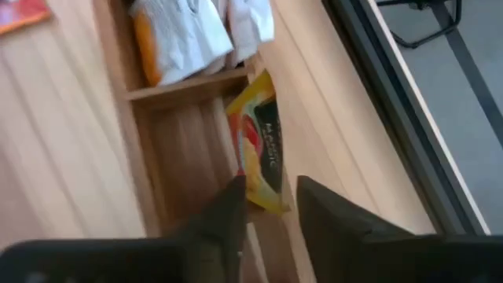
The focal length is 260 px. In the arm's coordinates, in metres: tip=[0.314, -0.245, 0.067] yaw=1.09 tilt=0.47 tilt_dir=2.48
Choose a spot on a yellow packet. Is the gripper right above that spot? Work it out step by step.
Yellow packet: at (259, 153)
Going straight down, the gripper lands at: (271, 185)
Gap right in the image ≈ -0.004 m
Gap up in the image ≈ 0.015 m
Image right, in the arm's axes = (cos(yaw), sin(yaw)) = (cos(1.09), sin(1.09)) = (0.462, 0.887)
Image up, in the arm's axes = (-sin(yaw), cos(yaw)) = (-0.887, 0.462)
Move = gap right × image right + gap up × image up = -0.004 × (0.462, 0.887) + 0.015 × (-0.887, 0.462) = (-0.015, 0.003) m
Goal = tip + move = (0.314, -0.245) + (-0.015, 0.003) = (0.299, -0.242) m
Distance to move = √((-0.015)² + 0.003²) = 0.015 m
Lined up (within 0.02 m)? 0.015 < 0.02, so yes
